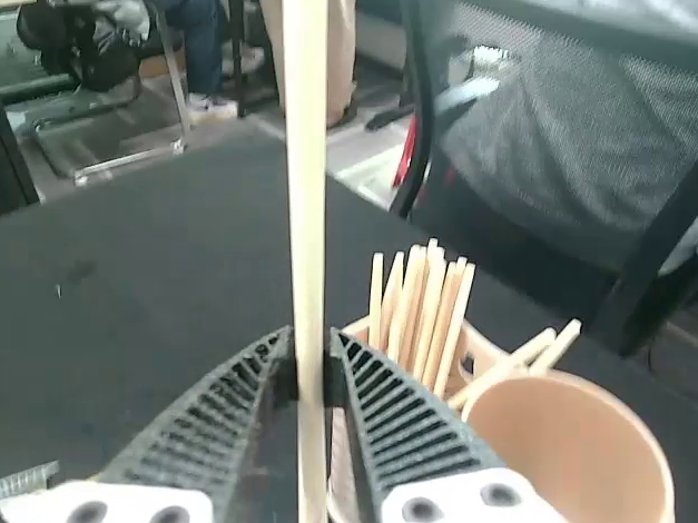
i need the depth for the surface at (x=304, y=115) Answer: It's roughly 3.9 inches from the lens.
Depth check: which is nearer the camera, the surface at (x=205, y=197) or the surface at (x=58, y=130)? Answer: The surface at (x=205, y=197), I think.
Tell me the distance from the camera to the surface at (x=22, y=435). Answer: Around 14.7 inches.
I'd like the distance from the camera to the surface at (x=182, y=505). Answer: 2.9 inches or so.
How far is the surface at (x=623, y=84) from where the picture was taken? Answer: Close to 19.8 inches.
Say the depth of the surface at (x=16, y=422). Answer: That's 14.9 inches.
